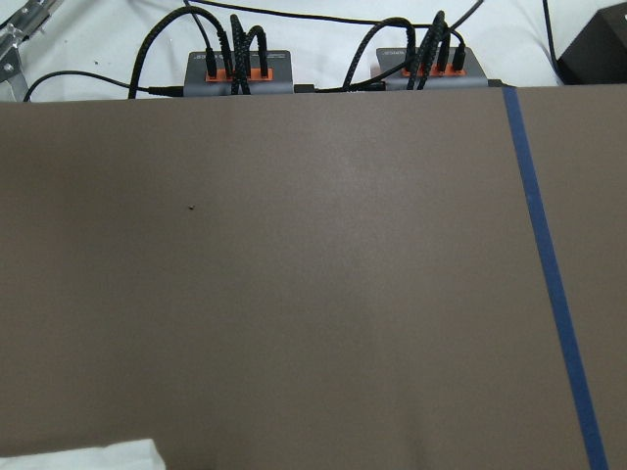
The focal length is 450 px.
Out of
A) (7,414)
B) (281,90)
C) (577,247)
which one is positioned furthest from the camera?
(281,90)

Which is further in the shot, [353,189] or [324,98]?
[324,98]

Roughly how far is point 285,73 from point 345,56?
0.078m

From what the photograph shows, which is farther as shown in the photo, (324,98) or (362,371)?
(324,98)

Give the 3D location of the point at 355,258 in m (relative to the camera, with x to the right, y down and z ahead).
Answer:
(0.024, 0.015, 0.271)

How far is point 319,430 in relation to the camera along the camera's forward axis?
9.37 inches

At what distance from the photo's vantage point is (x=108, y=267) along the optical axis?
260 mm

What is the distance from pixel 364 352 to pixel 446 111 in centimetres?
17.2

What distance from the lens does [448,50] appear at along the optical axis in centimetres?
39.0

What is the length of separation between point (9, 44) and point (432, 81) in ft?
1.221

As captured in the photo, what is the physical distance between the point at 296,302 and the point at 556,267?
160 millimetres

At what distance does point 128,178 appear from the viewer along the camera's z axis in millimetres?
279

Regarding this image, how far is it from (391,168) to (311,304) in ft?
0.337

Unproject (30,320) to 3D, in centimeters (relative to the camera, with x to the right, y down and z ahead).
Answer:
(-15.6, 4.8, 24.8)

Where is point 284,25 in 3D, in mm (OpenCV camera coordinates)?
(-30, -207, 451)

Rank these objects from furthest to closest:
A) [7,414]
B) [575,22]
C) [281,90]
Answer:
[575,22], [281,90], [7,414]

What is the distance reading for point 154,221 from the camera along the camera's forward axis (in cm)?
27.1

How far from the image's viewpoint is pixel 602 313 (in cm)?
26.8

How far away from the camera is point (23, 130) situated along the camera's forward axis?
0.286m

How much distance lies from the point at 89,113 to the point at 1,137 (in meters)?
0.055

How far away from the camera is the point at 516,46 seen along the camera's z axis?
462mm

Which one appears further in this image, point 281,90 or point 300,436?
point 281,90

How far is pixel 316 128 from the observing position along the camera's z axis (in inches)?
11.80
